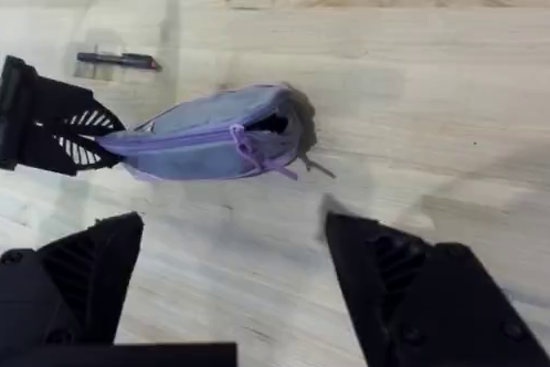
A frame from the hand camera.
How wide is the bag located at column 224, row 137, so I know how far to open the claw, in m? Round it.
0.08 m

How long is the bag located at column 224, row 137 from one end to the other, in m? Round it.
0.19 m

